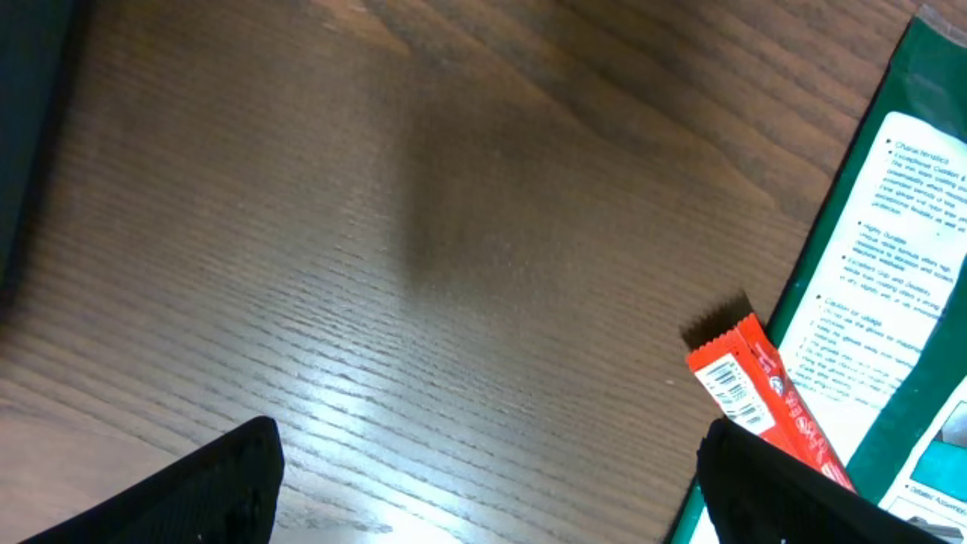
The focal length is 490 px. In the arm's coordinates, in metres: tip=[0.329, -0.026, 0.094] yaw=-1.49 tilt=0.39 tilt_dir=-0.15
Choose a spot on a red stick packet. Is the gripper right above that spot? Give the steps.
Red stick packet: pixel (736, 367)
Where the gripper would land: (461, 337)
Gap right in the picture ≈ 0.107 m
Gap up in the picture ≈ -0.010 m
Picture right, in the arm's axes = (cos(yaw), sin(yaw)) = (cos(-1.49), sin(-1.49)) = (0.081, -0.997)
Picture up, in the arm's axes = (-sin(yaw), cos(yaw)) = (0.997, 0.081)
Move = gap right × picture right + gap up × picture up = 0.107 × (0.081, -0.997) + (-0.010) × (0.997, 0.081) = (-0.001, -0.107) m
Goal = tip + move = (0.329, -0.026) + (-0.001, -0.107) = (0.328, -0.133) m
Length of the move = √((-0.001)² + (-0.107)²) = 0.107 m
Lined up (within 0.02 m)? 0.107 ≥ 0.02, so no
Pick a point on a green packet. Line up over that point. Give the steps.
Green packet: pixel (868, 327)
Where the gripper would land: (461, 337)
Gap right in the picture ≈ 0.162 m
Gap up in the picture ≈ 0.006 m
Picture right, in the arm's axes = (cos(yaw), sin(yaw)) = (cos(-1.49), sin(-1.49)) = (0.081, -0.997)
Picture up, in the arm's axes = (-sin(yaw), cos(yaw)) = (0.997, 0.081)
Move = gap right × picture right + gap up × picture up = 0.162 × (0.081, -0.997) + 0.006 × (0.997, 0.081) = (0.019, -0.161) m
Goal = tip + move = (0.329, -0.026) + (0.019, -0.161) = (0.348, -0.187) m
Length of the move = √(0.019² + (-0.161)²) = 0.162 m
Already lined up (within 0.02 m)? 0.162 ≥ 0.02, so no
